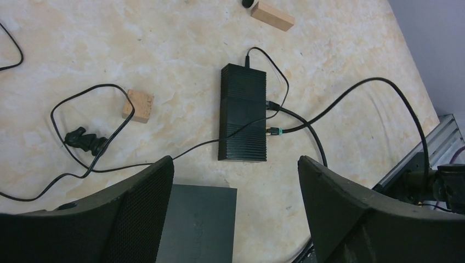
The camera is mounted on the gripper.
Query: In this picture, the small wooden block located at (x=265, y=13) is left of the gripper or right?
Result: right
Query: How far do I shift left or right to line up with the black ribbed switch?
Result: 0.4 inches right
